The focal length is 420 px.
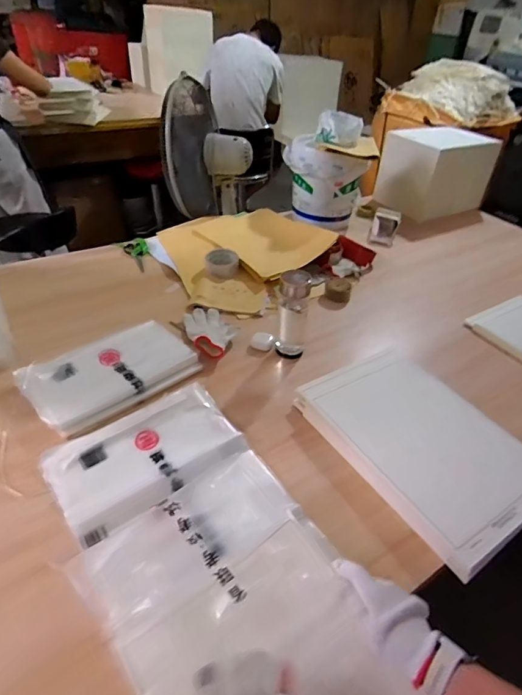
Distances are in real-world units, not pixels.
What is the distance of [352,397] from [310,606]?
0.363 m

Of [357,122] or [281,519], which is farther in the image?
[357,122]

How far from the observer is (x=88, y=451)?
732mm

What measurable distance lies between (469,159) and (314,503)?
134.3cm

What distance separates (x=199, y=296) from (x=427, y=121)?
63.60 inches

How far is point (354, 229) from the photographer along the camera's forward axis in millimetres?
1488

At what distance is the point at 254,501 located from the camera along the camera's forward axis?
60.3cm

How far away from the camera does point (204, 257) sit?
1205 mm

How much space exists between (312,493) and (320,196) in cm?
104.9

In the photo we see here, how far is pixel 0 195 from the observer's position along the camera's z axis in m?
2.026

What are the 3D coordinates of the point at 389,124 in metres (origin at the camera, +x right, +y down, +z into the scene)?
(0.661, -1.134, 2.166)

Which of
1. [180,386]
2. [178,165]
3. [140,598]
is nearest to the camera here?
[140,598]

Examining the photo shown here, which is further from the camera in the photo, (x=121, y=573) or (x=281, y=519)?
(x=281, y=519)

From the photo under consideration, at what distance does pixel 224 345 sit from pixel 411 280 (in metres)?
0.538

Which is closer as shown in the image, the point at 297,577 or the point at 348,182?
the point at 297,577

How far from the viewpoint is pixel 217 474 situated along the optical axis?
62.5 centimetres

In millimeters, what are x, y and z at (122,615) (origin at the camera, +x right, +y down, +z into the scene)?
(-162, 316, 498)

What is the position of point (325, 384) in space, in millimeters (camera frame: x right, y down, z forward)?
(125, 73, 806)

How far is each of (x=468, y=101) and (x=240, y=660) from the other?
7.916ft

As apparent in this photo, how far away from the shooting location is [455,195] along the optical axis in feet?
5.166

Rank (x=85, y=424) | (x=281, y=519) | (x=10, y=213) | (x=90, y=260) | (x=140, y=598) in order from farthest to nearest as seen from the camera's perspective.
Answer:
(x=10, y=213), (x=90, y=260), (x=85, y=424), (x=281, y=519), (x=140, y=598)

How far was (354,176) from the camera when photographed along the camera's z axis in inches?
53.43

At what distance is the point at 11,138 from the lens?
1.920 m
